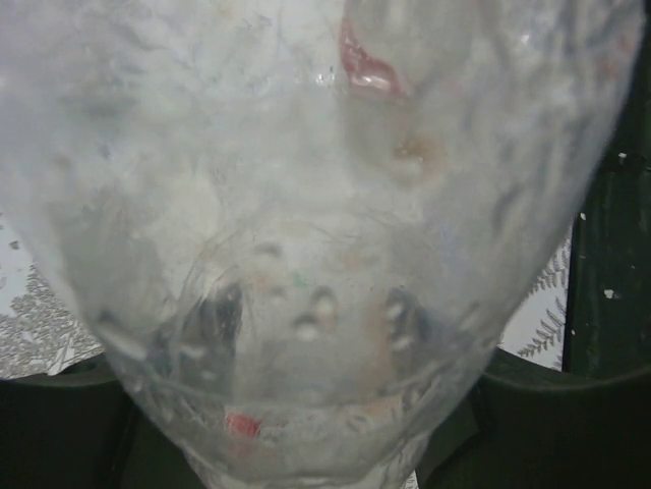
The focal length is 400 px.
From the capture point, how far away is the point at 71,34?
24.4 cm

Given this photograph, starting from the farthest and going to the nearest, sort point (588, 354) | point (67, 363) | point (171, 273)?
point (588, 354)
point (67, 363)
point (171, 273)

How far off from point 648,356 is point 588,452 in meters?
0.274

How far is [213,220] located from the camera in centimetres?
21.1

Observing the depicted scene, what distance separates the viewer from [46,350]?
22.9 cm

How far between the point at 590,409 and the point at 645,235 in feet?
0.931

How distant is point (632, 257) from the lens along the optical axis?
0.850 ft

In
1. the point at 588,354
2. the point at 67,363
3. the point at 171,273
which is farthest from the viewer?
the point at 588,354

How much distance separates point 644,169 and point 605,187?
0.031m

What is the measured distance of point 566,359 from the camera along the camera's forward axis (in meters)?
0.250

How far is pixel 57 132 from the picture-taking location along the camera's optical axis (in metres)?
0.233

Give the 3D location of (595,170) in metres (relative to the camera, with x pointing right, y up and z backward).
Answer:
(0.186, 0.052, -0.264)

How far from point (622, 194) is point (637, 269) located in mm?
51

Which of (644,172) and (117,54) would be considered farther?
(644,172)

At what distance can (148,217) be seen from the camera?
0.700ft

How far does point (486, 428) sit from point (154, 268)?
7.06 inches

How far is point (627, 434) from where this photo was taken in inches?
1.68

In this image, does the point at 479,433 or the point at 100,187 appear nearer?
the point at 479,433

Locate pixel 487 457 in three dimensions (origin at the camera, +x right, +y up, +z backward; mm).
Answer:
(31, -38, -71)

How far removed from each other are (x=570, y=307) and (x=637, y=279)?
0.051 meters

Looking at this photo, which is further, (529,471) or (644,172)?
(644,172)

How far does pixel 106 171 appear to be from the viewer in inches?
8.75

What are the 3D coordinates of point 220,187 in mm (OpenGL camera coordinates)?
(-53, 33, -216)
